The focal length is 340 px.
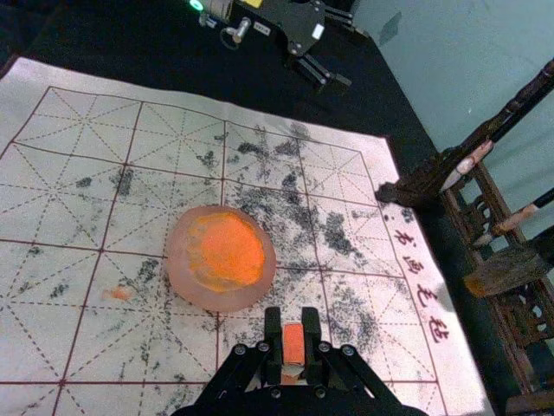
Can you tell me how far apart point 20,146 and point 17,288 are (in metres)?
0.145

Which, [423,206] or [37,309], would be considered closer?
[37,309]

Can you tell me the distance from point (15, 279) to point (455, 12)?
2.269ft

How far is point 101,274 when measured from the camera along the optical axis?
267 millimetres

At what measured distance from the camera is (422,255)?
0.393 metres

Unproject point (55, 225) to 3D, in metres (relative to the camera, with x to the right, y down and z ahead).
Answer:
(-0.181, 0.015, 0.280)

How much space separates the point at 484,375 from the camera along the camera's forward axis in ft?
1.044

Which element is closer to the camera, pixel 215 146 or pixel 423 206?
pixel 215 146

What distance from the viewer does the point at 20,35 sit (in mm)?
752

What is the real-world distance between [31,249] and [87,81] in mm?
225

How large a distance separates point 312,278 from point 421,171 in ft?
0.622

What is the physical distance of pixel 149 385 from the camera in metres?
0.233

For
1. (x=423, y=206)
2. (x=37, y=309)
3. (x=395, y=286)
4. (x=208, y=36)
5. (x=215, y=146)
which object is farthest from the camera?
(x=208, y=36)

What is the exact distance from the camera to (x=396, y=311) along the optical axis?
1.091 feet

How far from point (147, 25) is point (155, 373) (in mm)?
489

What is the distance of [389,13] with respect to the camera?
0.745 meters

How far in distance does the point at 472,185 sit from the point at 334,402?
43.4 cm

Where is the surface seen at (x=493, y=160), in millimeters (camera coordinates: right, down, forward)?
(301, -65, 464)

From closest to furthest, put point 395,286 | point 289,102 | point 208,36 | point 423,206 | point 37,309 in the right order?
point 37,309
point 395,286
point 423,206
point 289,102
point 208,36

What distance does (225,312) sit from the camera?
281 millimetres

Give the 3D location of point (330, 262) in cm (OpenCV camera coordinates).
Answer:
(5.6, 5.5, 34.7)

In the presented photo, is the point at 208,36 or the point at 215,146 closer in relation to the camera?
the point at 215,146

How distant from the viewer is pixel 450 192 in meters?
0.383
